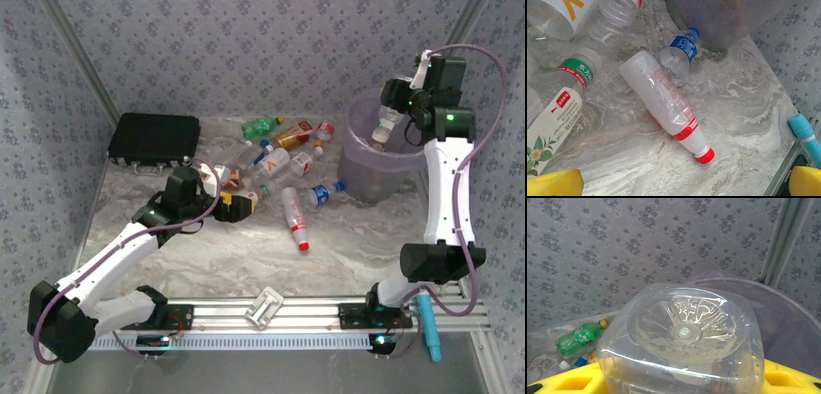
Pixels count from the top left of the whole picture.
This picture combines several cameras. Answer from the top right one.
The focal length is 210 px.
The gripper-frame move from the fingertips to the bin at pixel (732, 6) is 8.6 cm to the right, 6.6 cm up and 34.5 cm forward.
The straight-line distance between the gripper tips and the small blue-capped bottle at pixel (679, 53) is 29.0 cm.
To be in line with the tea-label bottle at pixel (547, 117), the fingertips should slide 13.5 cm to the left.
